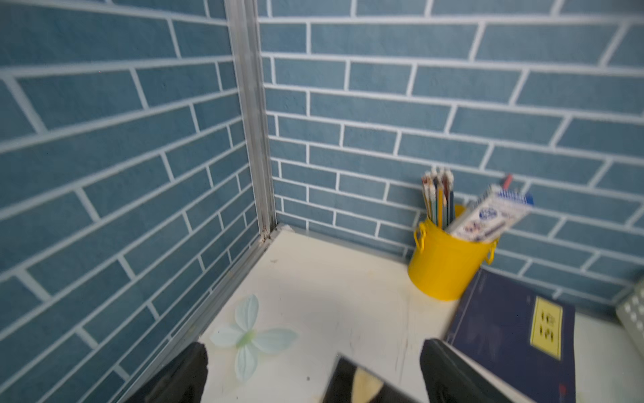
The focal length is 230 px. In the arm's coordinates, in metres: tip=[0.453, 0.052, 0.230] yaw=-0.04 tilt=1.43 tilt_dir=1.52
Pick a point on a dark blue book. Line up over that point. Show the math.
Dark blue book: at (511, 329)
Where the gripper would land: below the image
Gap right in the image: about 0.287 m
Gap up in the image: about 0.120 m
Image right, in the arm's axes = (cos(yaw), sin(yaw)) = (cos(-0.04), sin(-0.04)) = (0.999, -0.040)
Image up, in the arm's axes = (-sin(yaw), cos(yaw)) = (0.040, 0.999)
Move = gap right * image right + gap up * image up = 0.287 * (0.999, -0.040) + 0.120 * (0.040, 0.999) = (0.292, 0.108) m
Target = tip + move = (0.453, 0.052) + (0.292, 0.108) = (0.745, 0.160) m
Distance to move = sqrt(0.292^2 + 0.108^2) = 0.311 m
Lined up to begin with (within 0.02 m)? 0.311 >= 0.02, so no
